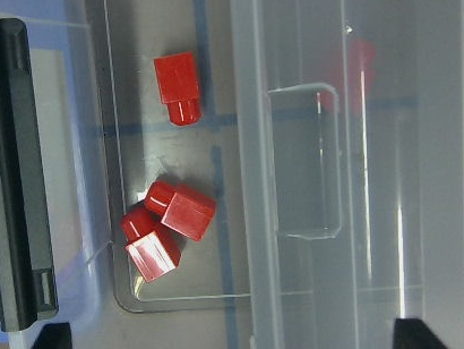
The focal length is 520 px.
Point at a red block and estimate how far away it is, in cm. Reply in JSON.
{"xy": [187, 211], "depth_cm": 42.5}
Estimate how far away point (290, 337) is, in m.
0.469
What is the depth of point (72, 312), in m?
0.363
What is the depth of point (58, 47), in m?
0.366
